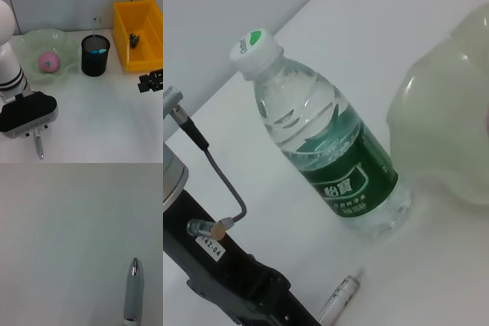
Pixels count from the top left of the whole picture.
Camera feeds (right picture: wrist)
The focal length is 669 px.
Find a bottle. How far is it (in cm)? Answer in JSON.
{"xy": [329, 155], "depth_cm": 45.9}
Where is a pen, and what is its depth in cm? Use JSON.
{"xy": [336, 301], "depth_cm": 47.1}
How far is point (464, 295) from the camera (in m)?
0.419
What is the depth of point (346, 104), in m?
0.465
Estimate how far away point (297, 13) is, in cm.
91.9
